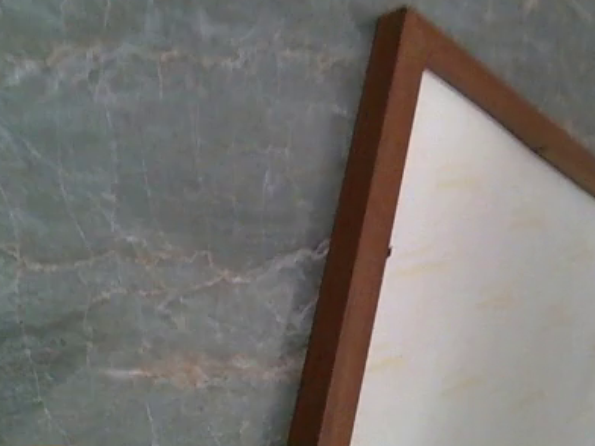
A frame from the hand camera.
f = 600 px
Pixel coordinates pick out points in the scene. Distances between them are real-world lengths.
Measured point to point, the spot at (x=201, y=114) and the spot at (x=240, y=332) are 0.070 meters apart.
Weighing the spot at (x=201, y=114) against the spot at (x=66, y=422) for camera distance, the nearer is the spot at (x=66, y=422).
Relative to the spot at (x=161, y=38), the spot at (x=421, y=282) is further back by 0.067 meters.
